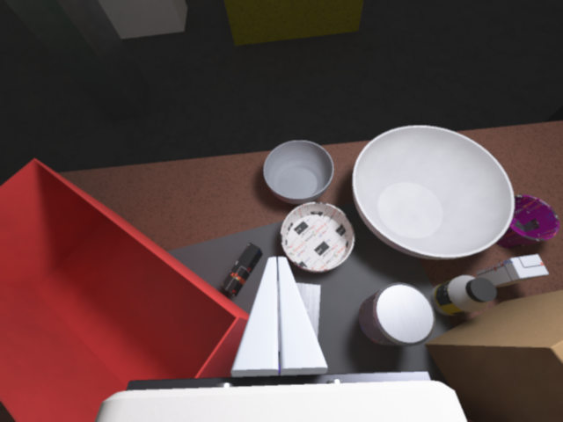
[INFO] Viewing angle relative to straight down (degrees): 26
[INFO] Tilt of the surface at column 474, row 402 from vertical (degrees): 0
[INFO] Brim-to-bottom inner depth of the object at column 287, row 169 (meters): 0.054
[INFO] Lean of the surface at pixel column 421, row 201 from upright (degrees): 90
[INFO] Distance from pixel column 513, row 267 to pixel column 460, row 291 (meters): 0.083
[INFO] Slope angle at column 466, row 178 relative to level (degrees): 56
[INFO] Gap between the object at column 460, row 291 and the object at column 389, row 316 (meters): 0.048
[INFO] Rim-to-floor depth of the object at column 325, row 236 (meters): 0.034
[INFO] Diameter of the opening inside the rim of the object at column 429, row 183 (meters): 0.228
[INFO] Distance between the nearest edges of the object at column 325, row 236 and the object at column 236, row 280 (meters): 0.038
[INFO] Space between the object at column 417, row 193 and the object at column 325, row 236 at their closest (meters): 0.021
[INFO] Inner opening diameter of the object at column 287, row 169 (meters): 0.124
